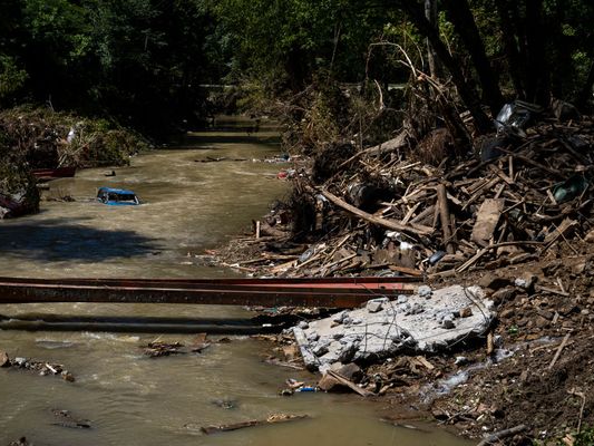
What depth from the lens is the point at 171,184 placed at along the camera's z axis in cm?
2230

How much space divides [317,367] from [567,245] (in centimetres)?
372

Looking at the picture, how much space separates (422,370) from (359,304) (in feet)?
5.54

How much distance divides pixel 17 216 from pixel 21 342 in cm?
857

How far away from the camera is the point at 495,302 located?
8400 millimetres

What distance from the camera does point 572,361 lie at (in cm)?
691

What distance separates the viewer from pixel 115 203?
61.3 feet

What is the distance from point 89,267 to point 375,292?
18.3ft

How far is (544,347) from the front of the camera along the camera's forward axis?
7.50 meters

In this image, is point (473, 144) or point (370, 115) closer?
point (473, 144)

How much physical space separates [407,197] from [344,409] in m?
5.17

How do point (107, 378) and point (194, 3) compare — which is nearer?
point (107, 378)

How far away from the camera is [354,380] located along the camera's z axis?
780 cm

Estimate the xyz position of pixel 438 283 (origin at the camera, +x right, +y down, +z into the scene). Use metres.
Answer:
(1.77, 0.76, 9.55)

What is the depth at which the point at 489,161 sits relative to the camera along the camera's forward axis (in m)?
11.6

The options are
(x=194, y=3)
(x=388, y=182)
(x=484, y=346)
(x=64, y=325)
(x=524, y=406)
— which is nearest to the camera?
(x=524, y=406)

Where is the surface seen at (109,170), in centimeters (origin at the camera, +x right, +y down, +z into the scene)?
(-613, -173, 2515)

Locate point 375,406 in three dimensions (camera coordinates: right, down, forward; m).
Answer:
(0.75, 1.76, 7.36)

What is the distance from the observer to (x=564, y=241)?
9.71 m

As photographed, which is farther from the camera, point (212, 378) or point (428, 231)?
point (428, 231)

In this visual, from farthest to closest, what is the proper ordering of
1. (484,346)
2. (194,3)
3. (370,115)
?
1. (194,3)
2. (370,115)
3. (484,346)

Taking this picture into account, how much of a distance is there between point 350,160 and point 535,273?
548 cm

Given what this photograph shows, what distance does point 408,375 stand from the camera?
7.84 metres
